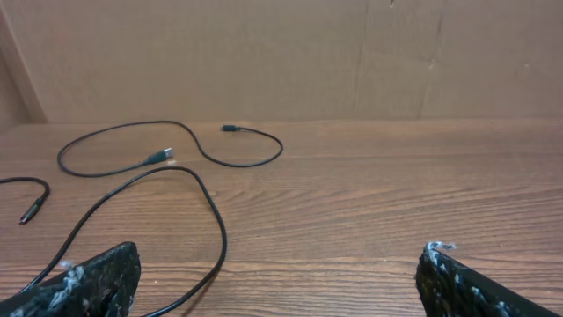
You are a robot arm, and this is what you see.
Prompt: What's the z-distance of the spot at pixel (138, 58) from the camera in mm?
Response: 557

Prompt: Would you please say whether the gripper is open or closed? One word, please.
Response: Open

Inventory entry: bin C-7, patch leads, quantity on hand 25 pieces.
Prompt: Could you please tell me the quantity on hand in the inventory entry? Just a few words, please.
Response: 25 pieces

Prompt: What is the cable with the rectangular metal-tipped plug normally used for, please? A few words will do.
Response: Charging or transferring data

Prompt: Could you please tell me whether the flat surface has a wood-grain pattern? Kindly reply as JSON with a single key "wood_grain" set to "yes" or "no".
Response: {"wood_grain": "yes"}

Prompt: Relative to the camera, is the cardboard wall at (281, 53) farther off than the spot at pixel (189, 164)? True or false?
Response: True

